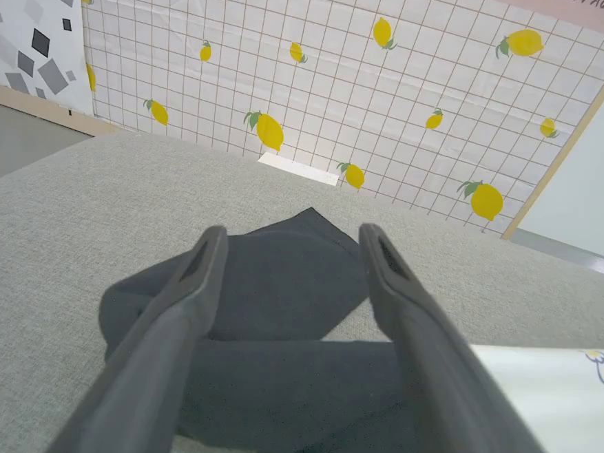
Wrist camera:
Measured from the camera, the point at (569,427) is eight inches away.
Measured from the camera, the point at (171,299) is three inches away.
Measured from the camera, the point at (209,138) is thirty-seven inches away.
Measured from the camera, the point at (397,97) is thirty-one inches away.
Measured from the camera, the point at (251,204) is thirteen inches away.
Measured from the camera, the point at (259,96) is thirty-four inches away.
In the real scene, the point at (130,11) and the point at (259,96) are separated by sixteen inches, point to point.
